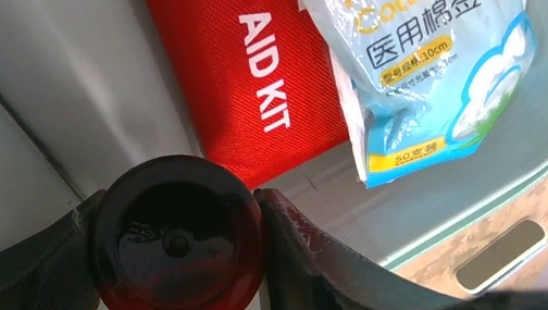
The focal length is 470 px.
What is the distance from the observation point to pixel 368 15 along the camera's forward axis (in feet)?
0.50

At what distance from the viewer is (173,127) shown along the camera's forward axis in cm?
19.8

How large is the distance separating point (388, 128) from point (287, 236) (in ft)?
0.29

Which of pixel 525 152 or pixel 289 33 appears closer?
pixel 289 33

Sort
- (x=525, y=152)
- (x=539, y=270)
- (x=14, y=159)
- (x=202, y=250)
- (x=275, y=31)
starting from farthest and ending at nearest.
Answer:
1. (x=539, y=270)
2. (x=525, y=152)
3. (x=275, y=31)
4. (x=14, y=159)
5. (x=202, y=250)

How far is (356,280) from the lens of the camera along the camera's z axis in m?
0.09

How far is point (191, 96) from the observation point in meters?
0.17

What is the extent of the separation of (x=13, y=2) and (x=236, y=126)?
0.09 m

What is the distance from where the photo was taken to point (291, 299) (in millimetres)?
107

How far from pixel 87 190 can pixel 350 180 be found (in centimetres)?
12.4

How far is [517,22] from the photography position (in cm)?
18.2

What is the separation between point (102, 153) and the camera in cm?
18.9

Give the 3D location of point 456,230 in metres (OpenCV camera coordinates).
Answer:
(0.080, 0.033, 0.223)

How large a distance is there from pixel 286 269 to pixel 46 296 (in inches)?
2.10

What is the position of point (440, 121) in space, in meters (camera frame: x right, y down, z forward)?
(0.063, -0.013, 0.188)

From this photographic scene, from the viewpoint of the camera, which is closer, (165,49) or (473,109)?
(165,49)

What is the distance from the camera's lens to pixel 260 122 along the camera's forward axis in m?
0.19

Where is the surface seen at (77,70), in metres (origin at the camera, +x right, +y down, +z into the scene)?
(-0.070, -0.030, 0.158)

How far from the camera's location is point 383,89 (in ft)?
0.55

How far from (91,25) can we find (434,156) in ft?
0.48

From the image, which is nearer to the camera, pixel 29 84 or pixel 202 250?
pixel 202 250

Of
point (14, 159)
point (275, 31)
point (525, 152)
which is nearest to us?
point (14, 159)
